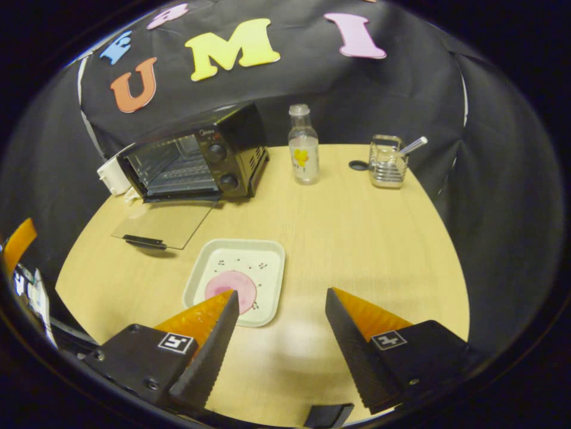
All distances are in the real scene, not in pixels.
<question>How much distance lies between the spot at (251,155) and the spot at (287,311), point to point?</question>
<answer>0.343 m</answer>
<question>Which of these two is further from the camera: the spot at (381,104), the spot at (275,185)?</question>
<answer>the spot at (381,104)</answer>
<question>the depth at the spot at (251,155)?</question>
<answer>0.389 m</answer>
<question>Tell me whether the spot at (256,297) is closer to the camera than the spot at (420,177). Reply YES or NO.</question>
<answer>YES</answer>
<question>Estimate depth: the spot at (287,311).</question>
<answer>0.219 m</answer>
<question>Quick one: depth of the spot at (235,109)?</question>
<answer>0.324 m</answer>
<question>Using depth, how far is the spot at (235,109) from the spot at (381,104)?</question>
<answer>0.512 m</answer>
